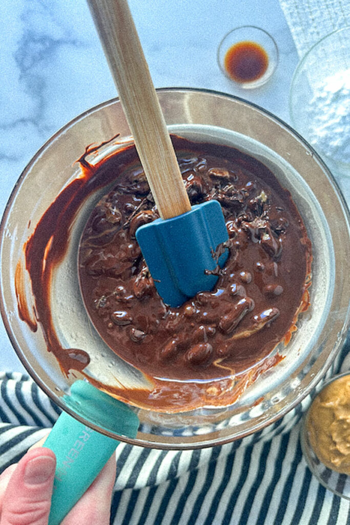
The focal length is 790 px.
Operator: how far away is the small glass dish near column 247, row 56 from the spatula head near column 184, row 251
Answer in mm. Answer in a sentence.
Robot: The spatula head near column 184, row 251 and the small glass dish near column 247, row 56 sit about 172 mm from each other.
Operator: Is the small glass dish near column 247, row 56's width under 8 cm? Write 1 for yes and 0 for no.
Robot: 1
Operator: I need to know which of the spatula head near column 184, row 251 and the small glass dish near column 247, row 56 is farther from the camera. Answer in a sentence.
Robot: Between the spatula head near column 184, row 251 and the small glass dish near column 247, row 56, the object deeper in the scene is the small glass dish.
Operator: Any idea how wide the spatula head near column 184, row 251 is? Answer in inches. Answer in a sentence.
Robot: To grasp the spatula head near column 184, row 251, the gripper must open about 2.0 in.
